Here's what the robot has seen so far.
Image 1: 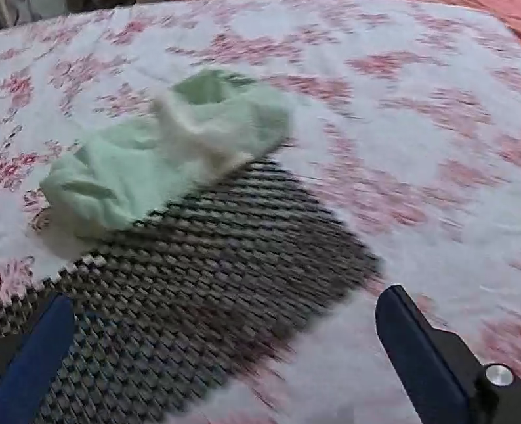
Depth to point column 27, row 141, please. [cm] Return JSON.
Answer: {"answer_cm": 21.6}
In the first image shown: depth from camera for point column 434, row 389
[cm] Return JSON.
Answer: {"answer_cm": 8.1}
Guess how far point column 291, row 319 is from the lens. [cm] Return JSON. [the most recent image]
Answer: {"answer_cm": 15.0}
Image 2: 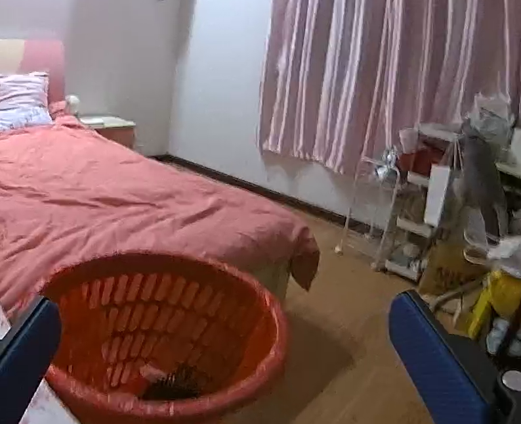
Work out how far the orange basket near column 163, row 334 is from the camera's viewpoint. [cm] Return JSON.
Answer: {"answer_cm": 54.0}
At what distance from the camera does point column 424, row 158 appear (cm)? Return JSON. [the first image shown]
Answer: {"answer_cm": 19.8}
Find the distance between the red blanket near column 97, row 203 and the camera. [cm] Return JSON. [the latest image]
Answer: {"answer_cm": 127.6}
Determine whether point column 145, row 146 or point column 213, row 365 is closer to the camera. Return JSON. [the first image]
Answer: {"answer": "point column 213, row 365"}
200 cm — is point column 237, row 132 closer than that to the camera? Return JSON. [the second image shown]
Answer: {"answer": false}
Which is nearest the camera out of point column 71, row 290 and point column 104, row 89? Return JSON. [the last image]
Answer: {"answer": "point column 71, row 290"}
